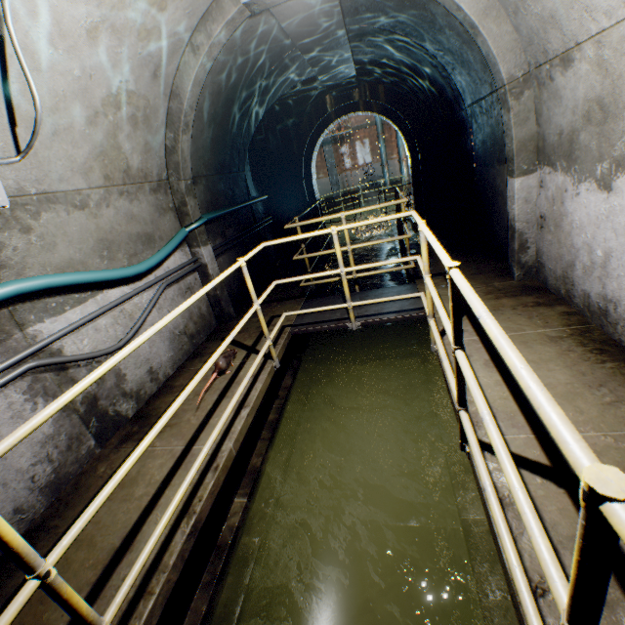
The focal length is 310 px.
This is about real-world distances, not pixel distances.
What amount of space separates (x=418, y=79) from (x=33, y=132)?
7220 millimetres

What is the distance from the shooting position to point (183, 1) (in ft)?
10.1

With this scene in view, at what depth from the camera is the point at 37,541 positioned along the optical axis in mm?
2211

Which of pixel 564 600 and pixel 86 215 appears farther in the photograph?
pixel 86 215

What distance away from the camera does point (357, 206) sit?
70.5 ft

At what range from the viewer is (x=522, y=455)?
1.93 metres

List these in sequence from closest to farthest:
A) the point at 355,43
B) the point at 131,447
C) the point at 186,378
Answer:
the point at 131,447 < the point at 186,378 < the point at 355,43

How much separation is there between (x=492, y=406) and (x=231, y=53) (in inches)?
210

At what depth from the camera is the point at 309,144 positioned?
33.3 feet

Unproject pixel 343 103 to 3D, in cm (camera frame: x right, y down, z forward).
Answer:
(92, -629, 938)

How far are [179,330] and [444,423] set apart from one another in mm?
3478

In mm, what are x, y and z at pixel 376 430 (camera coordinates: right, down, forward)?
(749, 1378, 3658)

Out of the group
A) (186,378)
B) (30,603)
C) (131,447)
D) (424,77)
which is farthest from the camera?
(424,77)

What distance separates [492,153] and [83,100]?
202 inches

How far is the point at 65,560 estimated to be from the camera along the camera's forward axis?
80.0 inches

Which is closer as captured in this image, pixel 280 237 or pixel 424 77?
pixel 424 77

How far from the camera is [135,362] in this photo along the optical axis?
3477 mm

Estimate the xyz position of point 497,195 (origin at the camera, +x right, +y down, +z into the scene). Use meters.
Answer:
(2.84, -1.79, 4.79)

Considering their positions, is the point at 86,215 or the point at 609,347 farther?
the point at 86,215

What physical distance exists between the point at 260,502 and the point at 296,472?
508 millimetres

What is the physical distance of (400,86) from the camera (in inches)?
323

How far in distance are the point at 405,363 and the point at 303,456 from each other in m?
2.05

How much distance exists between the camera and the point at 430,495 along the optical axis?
2832 mm
